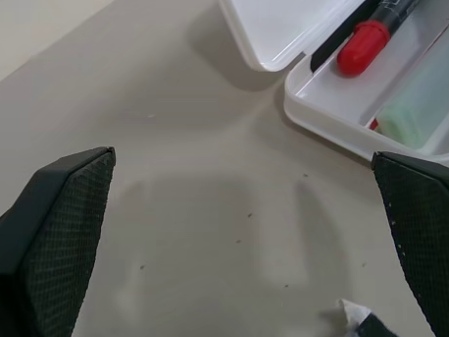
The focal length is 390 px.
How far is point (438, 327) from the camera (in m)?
0.073
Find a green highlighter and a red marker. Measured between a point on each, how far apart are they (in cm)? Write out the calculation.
Green highlighter: pixel (446, 70), depth ~ 18.4 cm
Red marker: pixel (372, 34), depth ~ 20.2 cm
Gap in the image plane ~ 3.6 cm
Depth gap = 20.2 - 18.4 = 1.8 cm
Distance = sqrt(gap in the image plane**2 + depth gap**2) = sqrt(3.6**2 + 1.8**2) = 4.0 cm
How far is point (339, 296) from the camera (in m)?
0.138
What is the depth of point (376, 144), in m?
0.167
